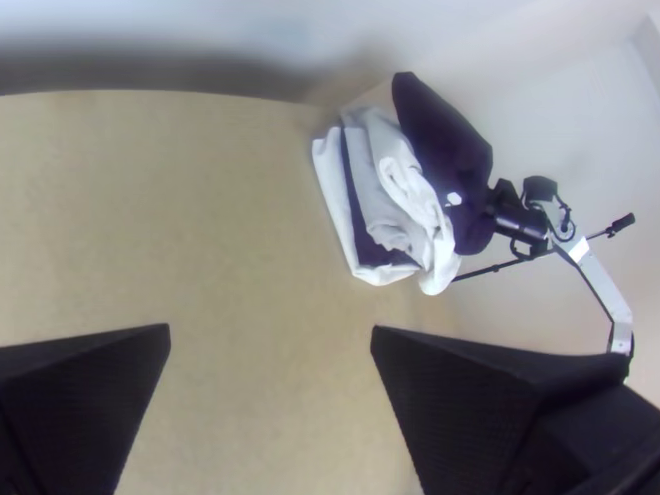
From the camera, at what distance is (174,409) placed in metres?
0.227

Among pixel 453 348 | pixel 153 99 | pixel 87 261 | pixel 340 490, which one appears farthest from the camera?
pixel 340 490

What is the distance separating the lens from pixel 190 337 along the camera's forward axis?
258 mm

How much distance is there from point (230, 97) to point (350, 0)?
1.102ft

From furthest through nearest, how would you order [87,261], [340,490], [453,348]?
1. [340,490]
2. [87,261]
3. [453,348]

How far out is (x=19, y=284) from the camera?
16.1cm

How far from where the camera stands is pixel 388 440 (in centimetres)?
42.8

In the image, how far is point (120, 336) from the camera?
73 millimetres

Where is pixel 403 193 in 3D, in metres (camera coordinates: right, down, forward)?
(0.096, -0.069, 0.437)

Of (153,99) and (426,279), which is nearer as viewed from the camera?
(153,99)

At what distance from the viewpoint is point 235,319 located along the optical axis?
29.8 cm

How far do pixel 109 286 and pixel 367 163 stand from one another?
1.051 feet

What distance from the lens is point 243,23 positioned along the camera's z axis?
46.6cm

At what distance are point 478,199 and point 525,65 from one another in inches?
25.47

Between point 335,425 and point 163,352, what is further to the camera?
point 335,425

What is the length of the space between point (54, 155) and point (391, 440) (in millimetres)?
522

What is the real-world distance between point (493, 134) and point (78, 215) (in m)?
1.035

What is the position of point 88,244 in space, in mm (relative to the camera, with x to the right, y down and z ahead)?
(-177, -2, 211)

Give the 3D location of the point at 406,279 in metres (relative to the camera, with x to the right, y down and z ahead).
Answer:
(0.132, 0.054, 0.581)

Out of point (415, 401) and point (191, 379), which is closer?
point (415, 401)

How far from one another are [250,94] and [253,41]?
0.199 meters

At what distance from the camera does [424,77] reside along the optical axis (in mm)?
910

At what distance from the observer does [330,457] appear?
1.111ft
